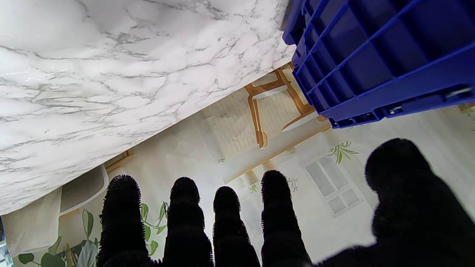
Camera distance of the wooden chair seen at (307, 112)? About 631 mm
